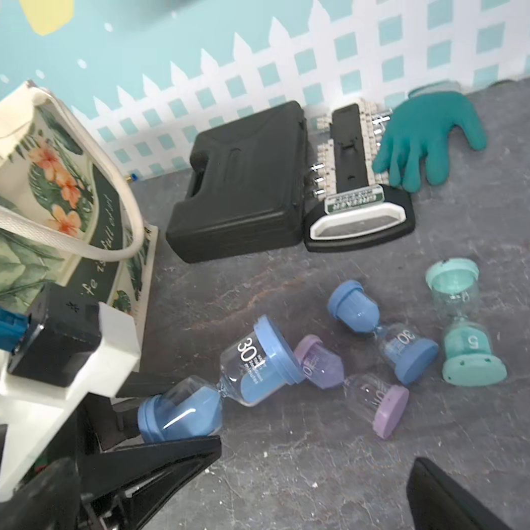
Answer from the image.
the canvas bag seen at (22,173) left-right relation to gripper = left
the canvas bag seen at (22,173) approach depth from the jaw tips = 0.262 m
